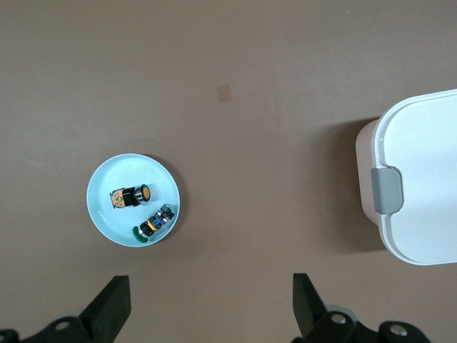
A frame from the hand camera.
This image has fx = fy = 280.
Would the gripper still be short of the orange switch seen at (131, 196) after advancing 20 cm in the direction it points?
yep
What distance along the pointing axis separates the jaws from the white box seen at (422, 179)?
20.8 cm
What direction, left or right, puts the gripper in line with the green-capped switch seen at (154, 225)?
left
In the robot's wrist image, does the tool tip move up or down to aim at the white box seen at (422, 179)?
up
In this picture, the white box seen at (422, 179) is left of the gripper or right?
right
In the left-right direction, how far is the orange switch seen at (131, 196) from the fingers?
left: 17.8 cm
In the direction the fingers point, how far is the green-capped switch seen at (154, 225) ahead of the jaws?
34.8 cm
